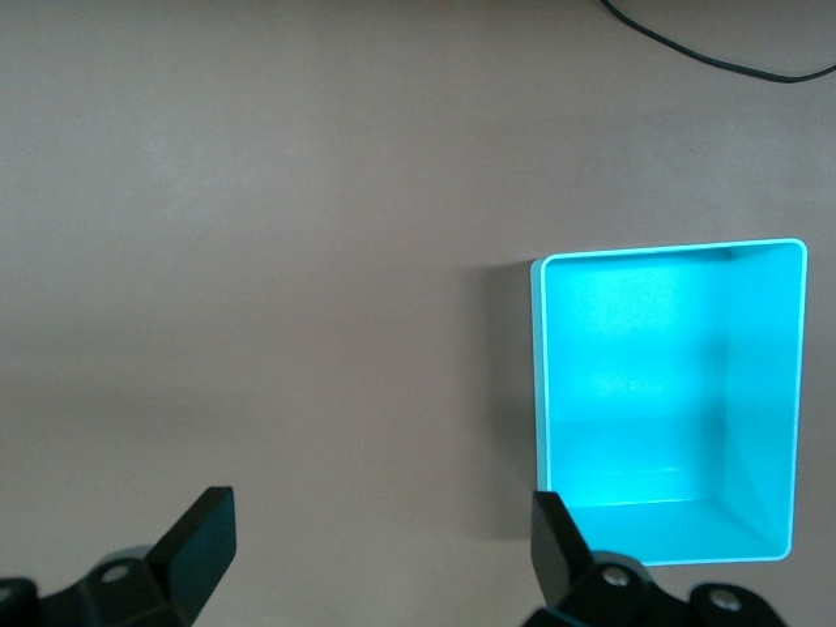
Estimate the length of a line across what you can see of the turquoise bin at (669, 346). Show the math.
True span ≈ 32.4 cm
Edges: (668, 248), (678, 564)
Span in the image = √((678 − 668)² + (564 − 248)²) = 316 px
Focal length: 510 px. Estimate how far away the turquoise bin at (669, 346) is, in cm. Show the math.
Depth = focal length × true span / span in the image = 510 × 32.4 / 316 = 52.3 cm
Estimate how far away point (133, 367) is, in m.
0.579
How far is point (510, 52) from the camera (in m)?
0.520
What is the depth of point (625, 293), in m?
0.557
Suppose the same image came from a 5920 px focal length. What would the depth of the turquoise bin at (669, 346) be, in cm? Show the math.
Depth = focal length × true span / span in the image = 5920 × 32.4 / 316 = 607.0 cm
